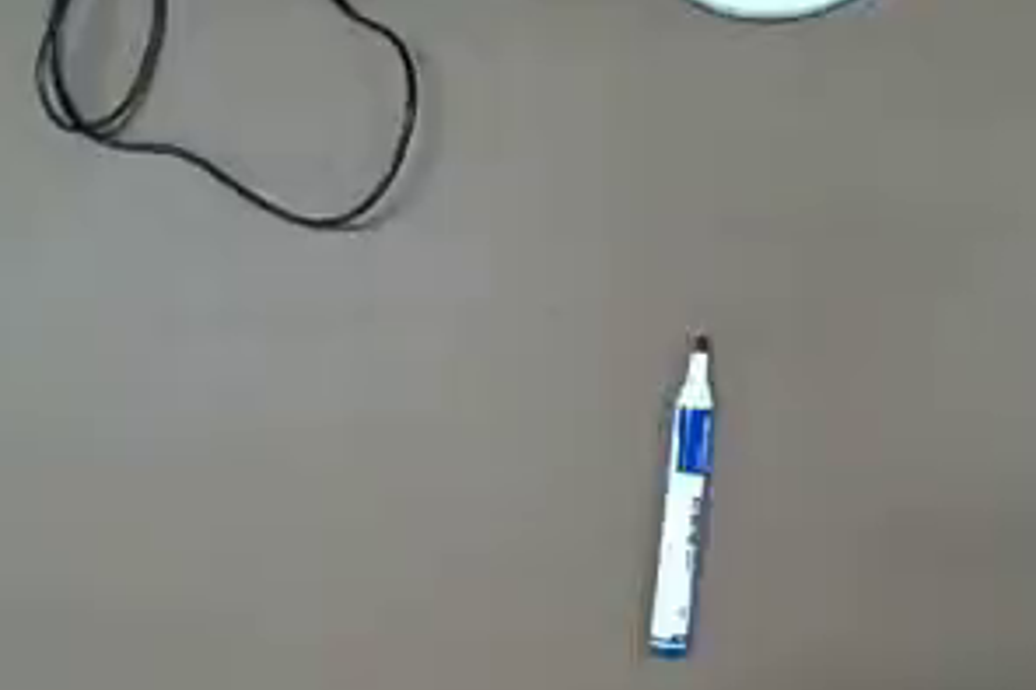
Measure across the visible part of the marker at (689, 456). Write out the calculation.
True span: about 13.8 cm
Opposite edges: (667, 657), (703, 336)
Span in the image = sqrt((703 - 667)^2 + (657 - 336)^2) = 323 px
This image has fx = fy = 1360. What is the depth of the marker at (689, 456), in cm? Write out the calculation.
Distance from the camera = focal length * true span / span in the image = 1360 * 13.8 / 323 = 58.1 cm
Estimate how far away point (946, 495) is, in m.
0.583
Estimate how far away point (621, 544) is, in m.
0.592
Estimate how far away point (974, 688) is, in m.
0.591
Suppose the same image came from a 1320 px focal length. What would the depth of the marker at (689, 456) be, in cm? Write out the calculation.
Distance from the camera = focal length * true span / span in the image = 1320 * 13.8 / 323 = 56.4 cm
